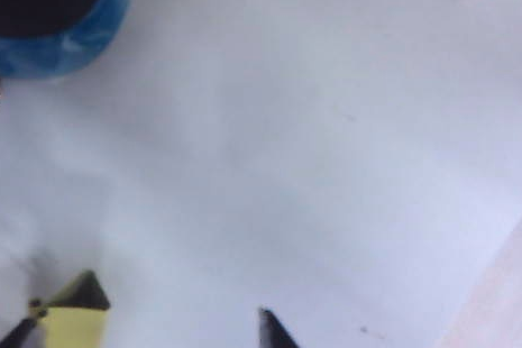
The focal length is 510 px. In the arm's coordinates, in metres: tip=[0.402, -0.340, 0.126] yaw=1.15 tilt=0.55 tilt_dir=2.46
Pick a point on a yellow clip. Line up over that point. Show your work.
Yellow clip: pixel (73, 331)
Going straight down, the gripper lands at: (139, 272)
Error right in the image ≈ -0.015 m
Error up in the image ≈ -0.007 m
Image right, in the arm's axes = (cos(yaw), sin(yaw)) = (cos(1.15), sin(1.15)) = (0.408, 0.913)
Image up, in the arm's axes = (-sin(yaw), cos(yaw)) = (-0.913, 0.408)
Move = error right × image right + error up × image up = -0.015 × (0.408, 0.913) + (-0.007) × (-0.913, 0.408) = (0.000, -0.017) m
New position = tip + move = (0.402, -0.340) + (0.000, -0.017) = (0.402, -0.357) m
Length of the move = √(0.000² + (-0.017)²) = 0.017 m
Lined up to begin with (within 0.02 m)? 0.017 < 0.02, so yes
